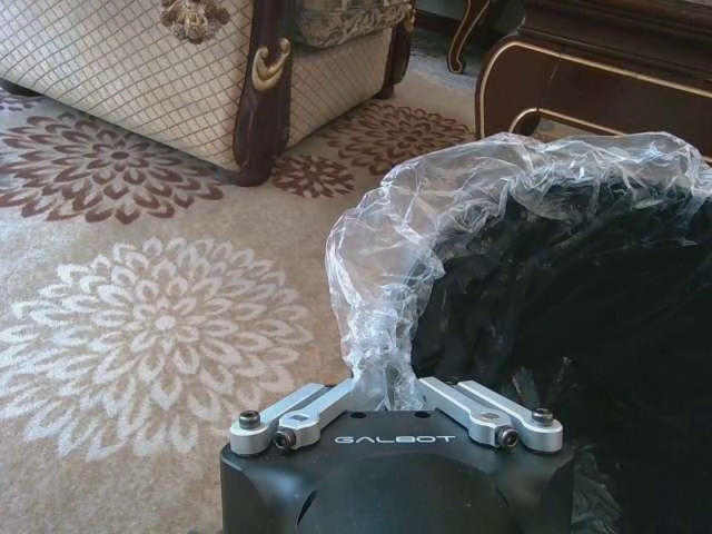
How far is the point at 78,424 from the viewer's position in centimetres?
56.1

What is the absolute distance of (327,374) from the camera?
678mm

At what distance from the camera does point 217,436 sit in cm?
57.7

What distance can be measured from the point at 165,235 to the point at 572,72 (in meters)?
0.809

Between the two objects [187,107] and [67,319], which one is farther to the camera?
[187,107]

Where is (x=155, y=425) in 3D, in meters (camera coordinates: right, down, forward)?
(-0.269, 0.203, 0.576)

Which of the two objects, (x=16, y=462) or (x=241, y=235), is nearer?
(x=16, y=462)

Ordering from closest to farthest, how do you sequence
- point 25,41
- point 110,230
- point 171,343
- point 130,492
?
1. point 130,492
2. point 171,343
3. point 110,230
4. point 25,41

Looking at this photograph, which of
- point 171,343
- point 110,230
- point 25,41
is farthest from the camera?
point 25,41

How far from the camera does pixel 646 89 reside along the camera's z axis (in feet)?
2.332

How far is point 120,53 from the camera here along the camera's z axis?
939mm

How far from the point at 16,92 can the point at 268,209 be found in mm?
886

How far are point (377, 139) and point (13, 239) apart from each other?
96.9 centimetres

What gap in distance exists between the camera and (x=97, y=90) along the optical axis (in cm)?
100.4

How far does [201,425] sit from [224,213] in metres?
0.508

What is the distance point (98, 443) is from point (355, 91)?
1176 mm

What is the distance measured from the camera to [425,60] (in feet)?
7.092

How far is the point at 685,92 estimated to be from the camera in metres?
0.690

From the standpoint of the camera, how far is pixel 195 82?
89.7 cm

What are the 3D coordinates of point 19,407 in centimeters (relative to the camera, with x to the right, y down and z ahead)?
(-44.2, 17.6, 56.5)

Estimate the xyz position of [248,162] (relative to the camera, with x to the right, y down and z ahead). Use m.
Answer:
(-0.247, -0.247, 0.984)

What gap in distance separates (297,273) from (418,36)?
7.376ft

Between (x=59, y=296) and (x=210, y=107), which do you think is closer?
(x=59, y=296)
